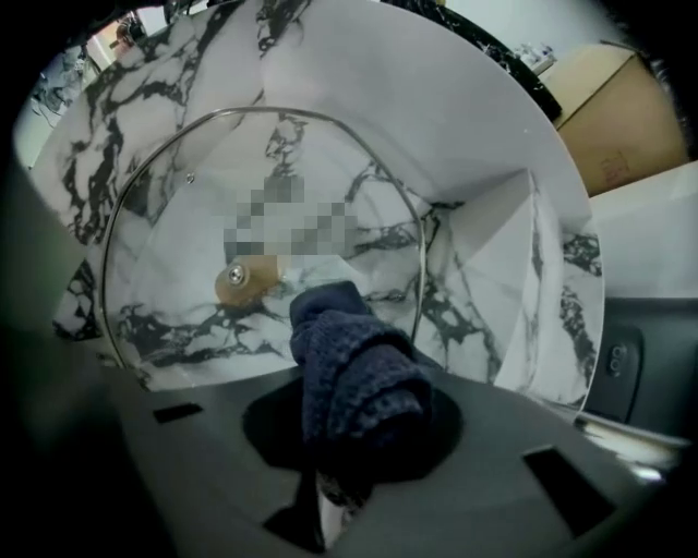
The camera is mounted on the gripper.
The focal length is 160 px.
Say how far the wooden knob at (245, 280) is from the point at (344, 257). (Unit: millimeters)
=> 105 millimetres.
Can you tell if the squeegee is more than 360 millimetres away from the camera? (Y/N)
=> No squeegee visible.
